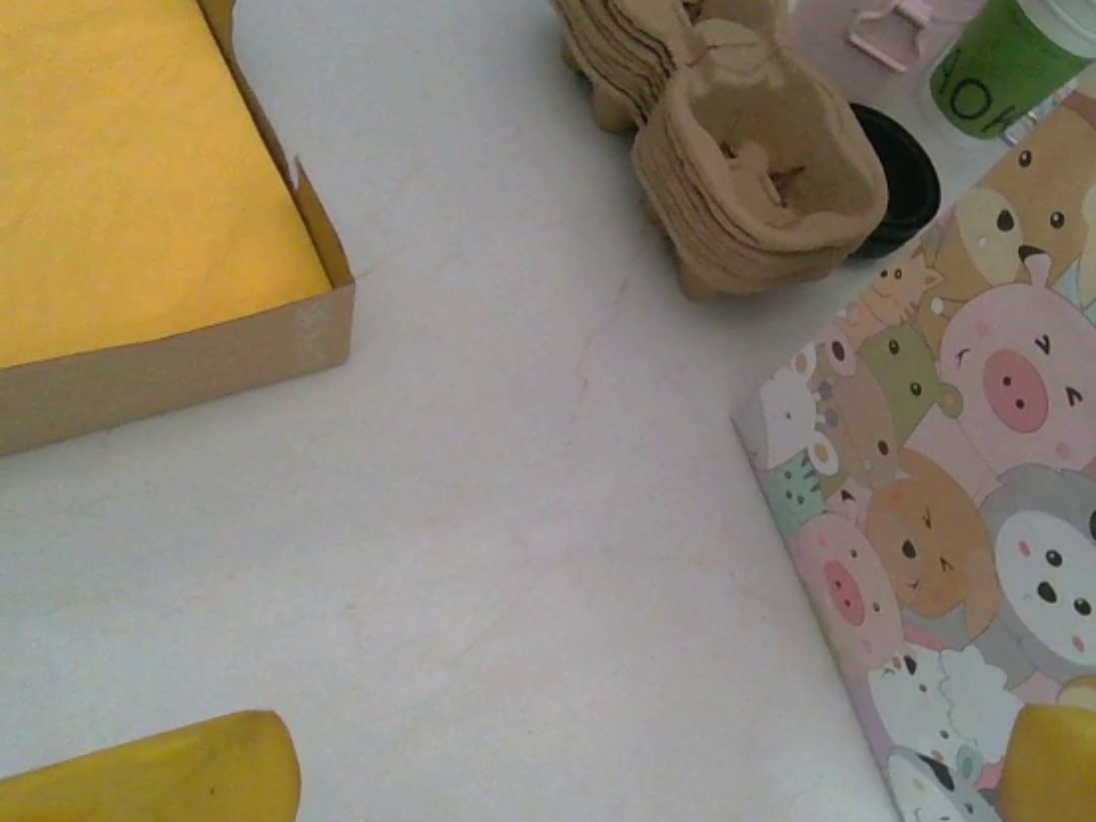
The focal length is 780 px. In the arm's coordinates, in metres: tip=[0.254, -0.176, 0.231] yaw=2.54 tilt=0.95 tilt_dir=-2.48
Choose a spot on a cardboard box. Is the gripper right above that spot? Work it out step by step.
Cardboard box: pixel (60, 400)
Going straight down, the gripper lands at: (409, 801)
Error right in the image ≈ -0.129 m
Error up in the image ≈ 0.117 m
Image right, in the arm's axes = (cos(yaw), sin(yaw)) = (cos(2.54), sin(2.54)) = (-0.824, 0.566)
Image up, in the arm's axes = (-sin(yaw), cos(yaw)) = (-0.566, -0.824)
Move = error right * image right + error up * image up = -0.129 * (-0.824, 0.566) + 0.117 * (-0.566, -0.824) = (0.040, -0.169) m
New position = tip + move = (0.254, -0.176) + (0.040, -0.169) = (0.294, -0.345) m
Distance to move = sqrt(0.040^2 + (-0.169)^2) = 0.174 m
Lined up (within 0.02 m)? 0.174 >= 0.02, so no
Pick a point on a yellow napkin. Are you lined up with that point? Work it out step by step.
Yellow napkin: pixel (151, 223)
Going straight down, the gripper lands at: (409, 801)
Error right in the image ≈ -0.123 m
Error up in the image ≈ 0.201 m
Image right, in the arm's axes = (cos(yaw), sin(yaw)) = (cos(2.54), sin(2.54)) = (-0.824, 0.566)
Image up, in the arm's axes = (-sin(yaw), cos(yaw)) = (-0.566, -0.824)
Move = error right * image right + error up * image up = -0.123 * (-0.824, 0.566) + 0.201 * (-0.566, -0.824) = (-0.012, -0.235) m
New position = tip + move = (0.254, -0.176) + (-0.012, -0.235) = (0.242, -0.411) m
Distance to move = sqrt((-0.012)^2 + (-0.235)^2) = 0.235 m
Lined up (within 0.02 m)? 0.235 >= 0.02, so no
